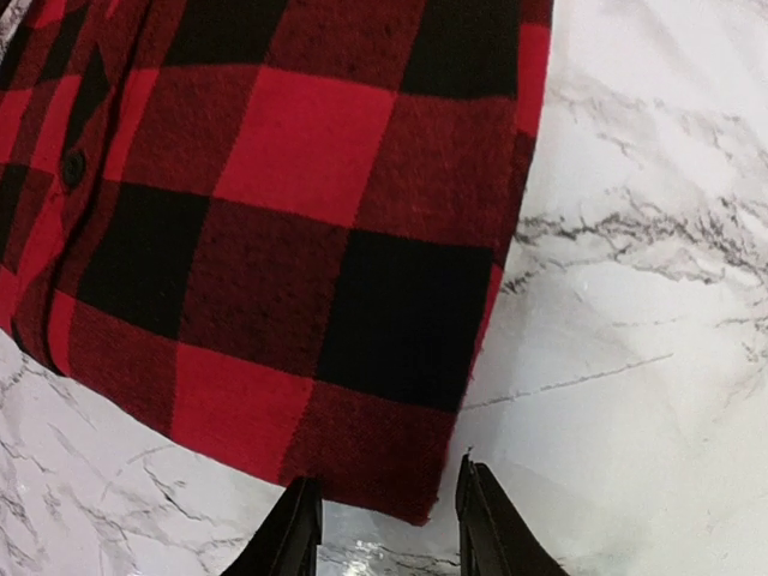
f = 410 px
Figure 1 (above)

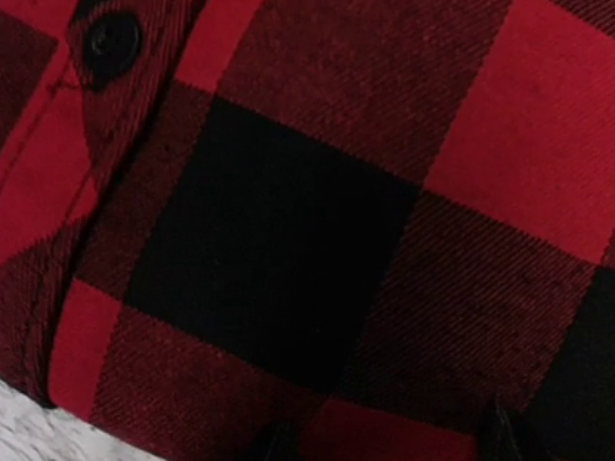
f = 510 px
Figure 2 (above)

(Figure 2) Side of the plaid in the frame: right.
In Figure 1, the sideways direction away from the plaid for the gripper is right.
